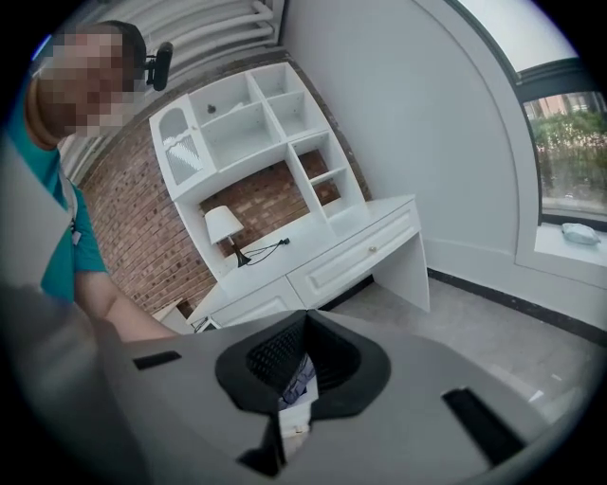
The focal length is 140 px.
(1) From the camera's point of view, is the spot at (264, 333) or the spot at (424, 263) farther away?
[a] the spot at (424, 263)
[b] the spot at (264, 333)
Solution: [a] the spot at (424, 263)
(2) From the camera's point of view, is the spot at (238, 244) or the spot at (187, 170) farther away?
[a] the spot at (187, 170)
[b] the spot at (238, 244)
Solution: [b] the spot at (238, 244)
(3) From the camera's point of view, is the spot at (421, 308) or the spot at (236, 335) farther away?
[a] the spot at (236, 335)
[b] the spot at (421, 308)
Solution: [b] the spot at (421, 308)
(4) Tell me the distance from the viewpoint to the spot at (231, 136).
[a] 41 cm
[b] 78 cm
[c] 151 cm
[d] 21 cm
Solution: [b] 78 cm
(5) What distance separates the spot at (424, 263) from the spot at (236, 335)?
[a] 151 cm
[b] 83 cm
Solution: [b] 83 cm
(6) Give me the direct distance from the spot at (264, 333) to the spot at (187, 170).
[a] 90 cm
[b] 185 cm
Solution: [a] 90 cm
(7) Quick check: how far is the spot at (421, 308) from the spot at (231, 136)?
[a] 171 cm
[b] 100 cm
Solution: [a] 171 cm
